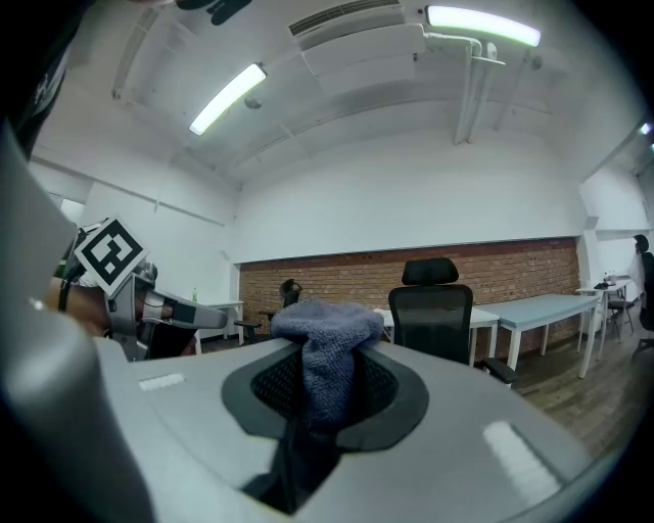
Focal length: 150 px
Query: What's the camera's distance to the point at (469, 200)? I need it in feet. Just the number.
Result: 4.1
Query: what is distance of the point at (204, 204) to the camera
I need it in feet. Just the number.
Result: 7.1
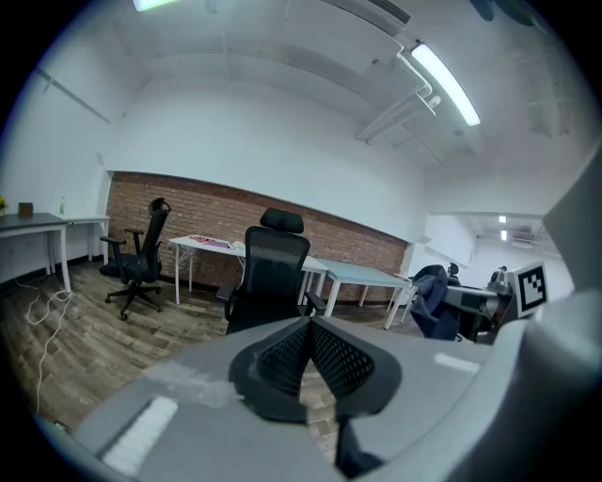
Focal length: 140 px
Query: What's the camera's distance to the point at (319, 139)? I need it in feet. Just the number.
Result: 5.4
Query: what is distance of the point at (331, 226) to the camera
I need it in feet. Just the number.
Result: 6.6
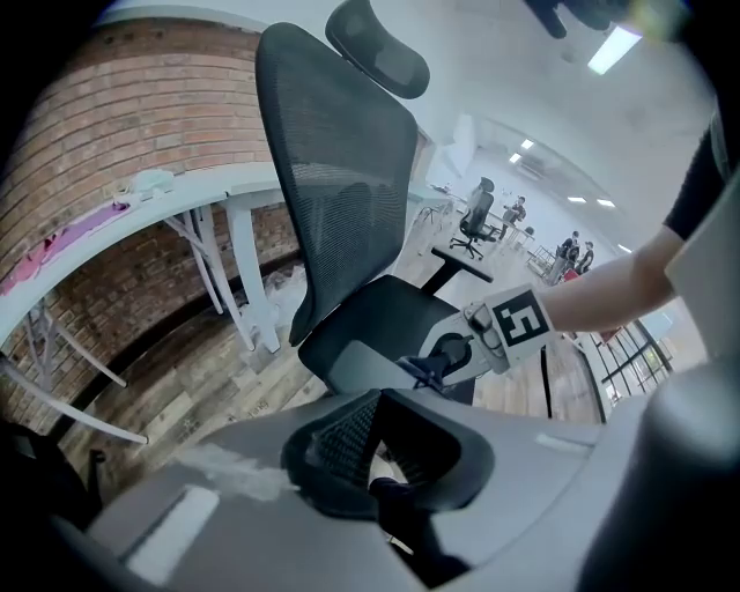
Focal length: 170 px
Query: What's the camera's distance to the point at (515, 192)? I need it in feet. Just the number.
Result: 10.6
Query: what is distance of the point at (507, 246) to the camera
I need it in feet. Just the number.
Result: 12.6
